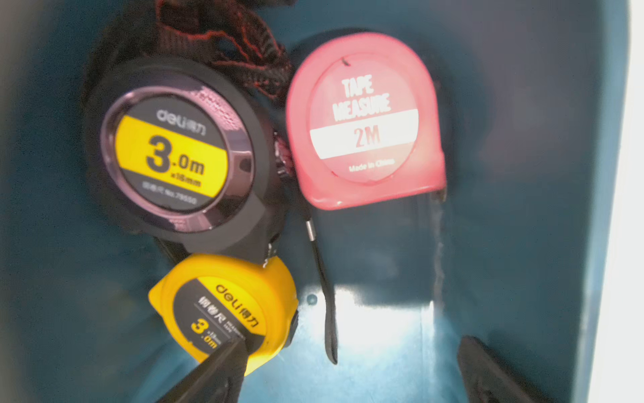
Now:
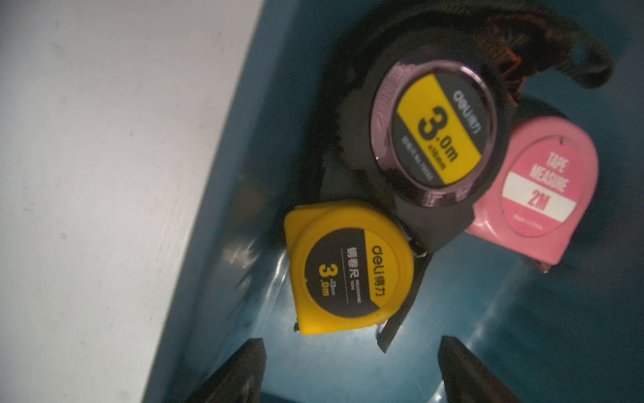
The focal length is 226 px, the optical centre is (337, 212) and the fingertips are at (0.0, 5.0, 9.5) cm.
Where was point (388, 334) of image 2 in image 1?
[329, 345]
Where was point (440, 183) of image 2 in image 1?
[208, 199]
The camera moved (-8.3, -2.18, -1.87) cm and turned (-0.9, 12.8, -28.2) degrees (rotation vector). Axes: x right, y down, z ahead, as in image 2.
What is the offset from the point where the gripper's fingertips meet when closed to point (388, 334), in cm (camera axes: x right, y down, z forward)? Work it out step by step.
Same point in image 1: (329, 345)
Lens distortion: small
With the camera's turn undone = (329, 345) rotated by (0.9, -12.8, 28.2) degrees = (214, 316)
Disparity in x = 214 − 388 = -174 px
Pixels from centre = 214 − 337 = -123 px
Depth = (focal length × move right − pixels from centre × move ahead) ÷ disparity = (226 × (-8.3) − (-123) × (-1.87)) ÷ (-174) = (-1875.8 − 230.01) ÷ (-174) = -2105.81 ÷ (-174) = 12.1 cm
Right of the camera ≈ 2.7 cm
Down from the camera ≈ 6.1 cm
Offset = (right, down, depth) − fingertips = (2.7, 6.1, 12.1) − (0.0, 5.0, 9.5) = (2.7, 1.1, 2.6) cm
Between the fingers? no
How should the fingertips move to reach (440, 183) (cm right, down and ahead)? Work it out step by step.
Same point in image 1: (208, 199)
Lens distortion: small
With the camera's turn undone = (208, 199) rotated by (0.9, -12.8, 28.2) degrees = (159, 110)
Disparity in x = 159 − 440 = -281 px
Pixels from centre = 159 − 337 = -178 px
Depth = (focal length × move right − pixels from centre × move ahead) ÷ disparity = (226 × (-8.3) − (-178) × (-1.87)) ÷ (-281) = (-1875.8 − 332.86) ÷ (-281) = -2208.66 ÷ (-281) = 7.9 cm
Right of the camera = (x − centre x) × depth ÷ focal length = (440 − 337) × 7.9 ÷ 226 = 3.6 cm
Down from the camera = (y − centre y) × depth ÷ focal length = (183 − 212) × 7.9 ÷ 226 = -1.0 cm
Offset = (right, down, depth) − fingertips = (3.6, -1.0, 7.9) − (0.0, 5.0, 9.5) = (3.6, -6.0, -1.6) cm
Between the fingers? no
